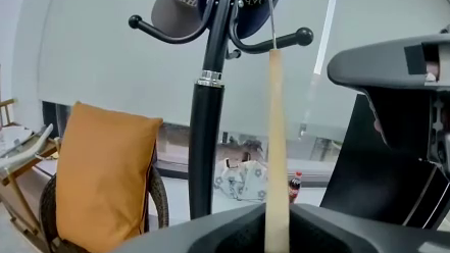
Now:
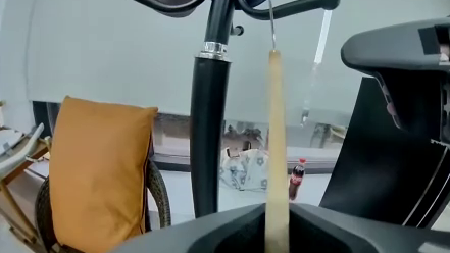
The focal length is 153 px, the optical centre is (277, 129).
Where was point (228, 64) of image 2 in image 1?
[221, 90]
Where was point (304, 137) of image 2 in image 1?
[304, 150]
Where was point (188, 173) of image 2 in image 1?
[186, 182]
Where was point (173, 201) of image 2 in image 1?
[172, 207]
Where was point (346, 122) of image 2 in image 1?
[342, 137]
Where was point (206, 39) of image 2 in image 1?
[204, 67]
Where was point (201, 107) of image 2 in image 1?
[199, 125]
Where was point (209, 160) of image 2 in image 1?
[205, 172]
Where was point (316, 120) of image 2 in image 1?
[315, 134]
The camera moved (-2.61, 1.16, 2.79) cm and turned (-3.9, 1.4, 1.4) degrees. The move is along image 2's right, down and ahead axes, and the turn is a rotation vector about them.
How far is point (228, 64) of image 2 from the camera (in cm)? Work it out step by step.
In image 1: (221, 90)
Lens distortion: too large to triangulate
Estimated depth: about 19.2 cm
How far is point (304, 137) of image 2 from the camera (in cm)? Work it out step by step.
In image 1: (304, 150)
Lens distortion: small
With the camera's turn undone = (304, 150) rotated by (3.9, -1.4, -1.4) degrees = (300, 139)
Disparity in x = 300 - 304 = -4 px, too small to triangulate
Estimated depth: about 115.1 cm
